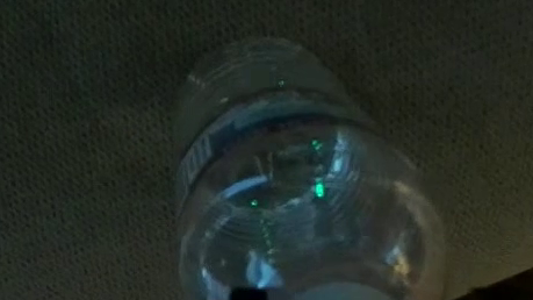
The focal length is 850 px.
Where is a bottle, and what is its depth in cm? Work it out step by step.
Pixel: (309, 222)
Endpoints: (180, 237), (444, 237)
Apparent span = 444 − 180 = 264 px
Actual span ≈ 6.0 cm
Distance = focal length × actual span ÷ apparent span = 850 × 6.0 ÷ 264 = 19.3 cm
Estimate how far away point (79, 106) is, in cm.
34.7
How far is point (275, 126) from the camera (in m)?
0.207
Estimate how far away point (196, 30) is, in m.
0.336
